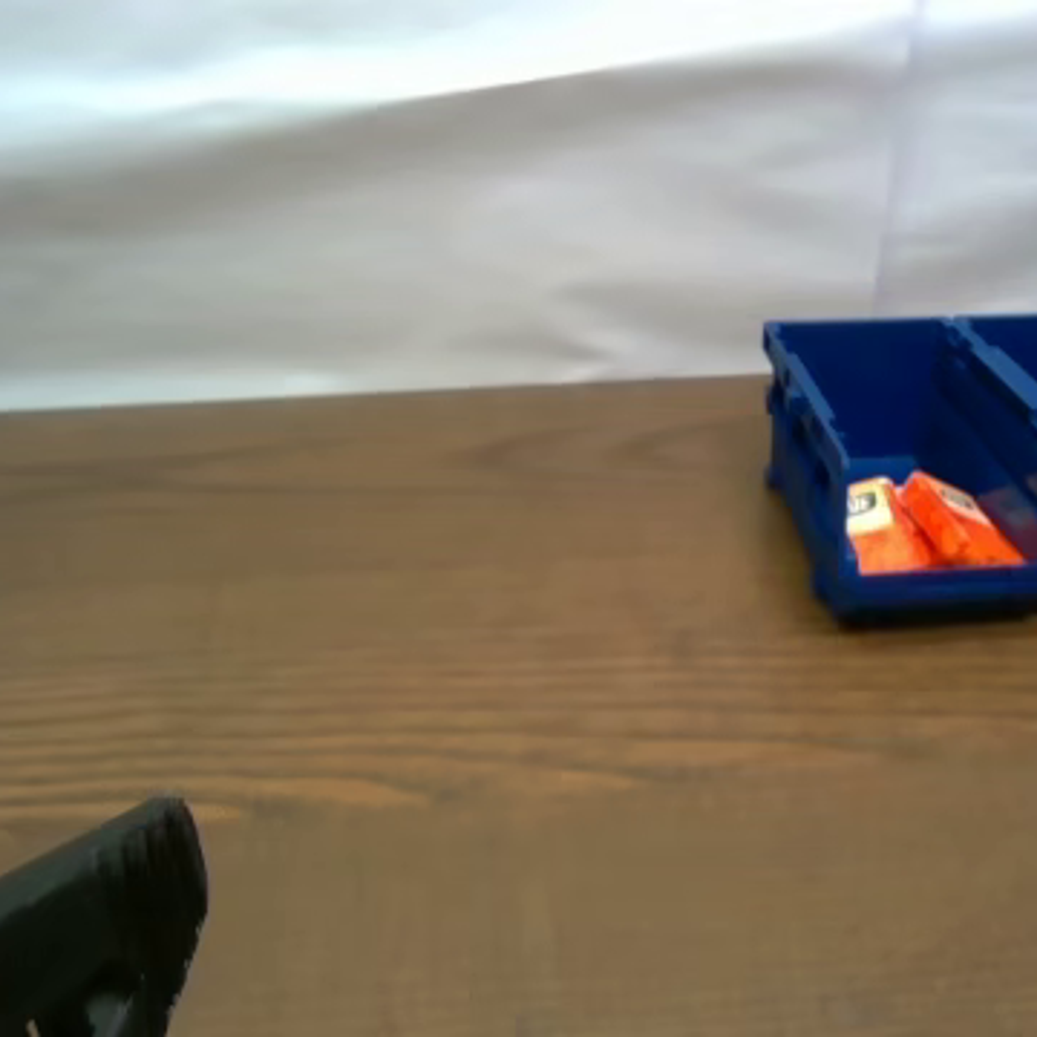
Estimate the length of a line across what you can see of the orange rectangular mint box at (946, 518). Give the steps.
Real size ~ 4.8 cm
Endpoints: (912, 479), (988, 566)
Apparent size = sqrt((988 - 912)**2 + (566 - 479)**2) = 116 px
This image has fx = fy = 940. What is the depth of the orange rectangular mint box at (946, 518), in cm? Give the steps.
Depth = focal length * real size / apparent size = 940 * 4.8 / 116 = 38.9 cm
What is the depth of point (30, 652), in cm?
38.7
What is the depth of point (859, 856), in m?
0.297
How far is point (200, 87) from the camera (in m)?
0.502
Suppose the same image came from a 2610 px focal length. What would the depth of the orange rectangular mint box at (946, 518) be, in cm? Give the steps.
Depth = focal length * real size / apparent size = 2610 * 4.8 / 116 = 108.0 cm
